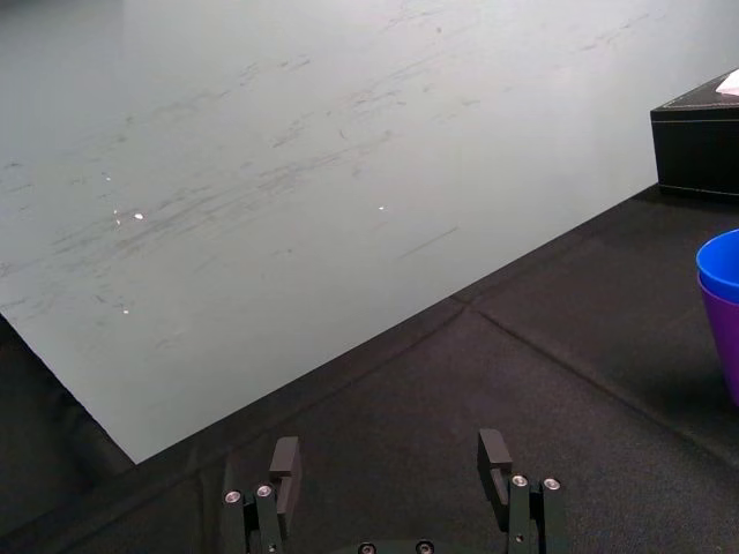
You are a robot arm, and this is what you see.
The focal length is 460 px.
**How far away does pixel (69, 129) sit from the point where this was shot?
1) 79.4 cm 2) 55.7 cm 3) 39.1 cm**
2) 55.7 cm

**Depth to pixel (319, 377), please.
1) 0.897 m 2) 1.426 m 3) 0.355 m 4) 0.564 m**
4) 0.564 m

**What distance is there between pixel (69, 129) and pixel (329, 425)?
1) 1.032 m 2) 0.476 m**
2) 0.476 m

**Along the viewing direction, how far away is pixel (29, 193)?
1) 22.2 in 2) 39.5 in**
1) 22.2 in

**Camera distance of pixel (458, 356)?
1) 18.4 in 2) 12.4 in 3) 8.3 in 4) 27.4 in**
1) 18.4 in

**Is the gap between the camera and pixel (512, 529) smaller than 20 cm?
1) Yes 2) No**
1) Yes

